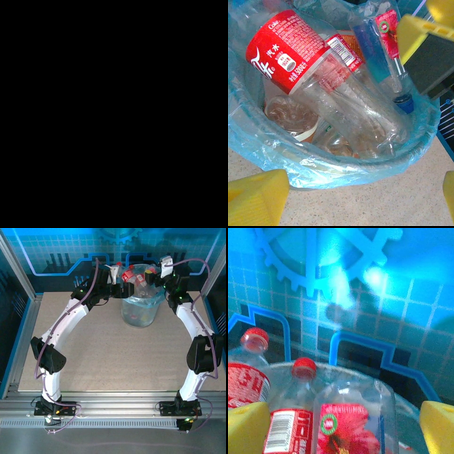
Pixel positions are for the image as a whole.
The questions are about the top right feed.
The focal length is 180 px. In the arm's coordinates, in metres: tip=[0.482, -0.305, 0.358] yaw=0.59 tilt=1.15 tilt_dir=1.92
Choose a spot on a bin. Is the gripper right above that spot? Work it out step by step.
Bin: at (240, 136)
Going straight down, the gripper lands at: (280, 222)
Gap right in the picture ≈ -0.071 m
Gap up in the picture ≈ 0.036 m
Picture right, in the arm's axes = (cos(yaw), sin(yaw)) = (cos(0.59), sin(0.59)) = (0.831, 0.556)
Picture up, in the arm's axes = (-sin(yaw), cos(yaw)) = (-0.556, 0.831)
Move = gap right · picture right + gap up · picture up = -0.071 · (0.831, 0.556) + 0.036 · (-0.556, 0.831) = (-0.079, -0.010) m
Goal = tip + move = (0.482, -0.305) + (-0.079, -0.010) = (0.403, -0.315) m
Distance to move = √((-0.079)² + (-0.010)²) = 0.080 m
Lined up (within 0.02 m)? 0.080 ≥ 0.02, so no
